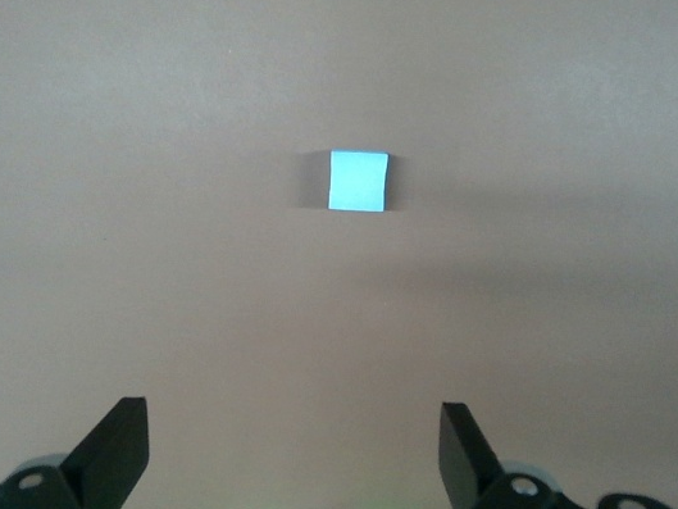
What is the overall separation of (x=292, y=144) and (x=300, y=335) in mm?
240

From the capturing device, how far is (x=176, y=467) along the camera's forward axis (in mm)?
681

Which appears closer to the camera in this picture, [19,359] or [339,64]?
[339,64]

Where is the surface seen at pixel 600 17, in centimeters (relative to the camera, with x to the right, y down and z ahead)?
(29.2, -26.6, 55.3)

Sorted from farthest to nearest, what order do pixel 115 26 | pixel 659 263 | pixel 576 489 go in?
pixel 576 489 → pixel 659 263 → pixel 115 26

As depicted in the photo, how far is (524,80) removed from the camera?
22.38 inches

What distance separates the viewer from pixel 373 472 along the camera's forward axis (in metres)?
0.682

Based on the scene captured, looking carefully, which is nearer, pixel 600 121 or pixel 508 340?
pixel 600 121

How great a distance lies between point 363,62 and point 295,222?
20.3cm

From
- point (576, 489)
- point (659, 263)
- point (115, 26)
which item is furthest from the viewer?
point (576, 489)

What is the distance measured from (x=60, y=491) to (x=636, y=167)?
0.653 metres

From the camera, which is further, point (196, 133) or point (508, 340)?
point (508, 340)

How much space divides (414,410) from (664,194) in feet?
1.332

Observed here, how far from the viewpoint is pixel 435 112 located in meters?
0.577

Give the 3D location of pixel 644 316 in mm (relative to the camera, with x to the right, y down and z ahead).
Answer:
(382, 77, 631)

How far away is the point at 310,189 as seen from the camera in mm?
597

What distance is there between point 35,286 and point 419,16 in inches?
22.68

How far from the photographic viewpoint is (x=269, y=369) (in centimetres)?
64.9

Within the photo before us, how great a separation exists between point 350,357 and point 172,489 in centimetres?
31.7

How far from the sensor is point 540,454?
2.213ft

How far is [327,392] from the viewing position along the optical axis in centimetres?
65.6

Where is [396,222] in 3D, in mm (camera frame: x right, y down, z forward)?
(70, -39, 606)

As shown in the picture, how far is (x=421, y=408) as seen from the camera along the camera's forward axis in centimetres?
66.0
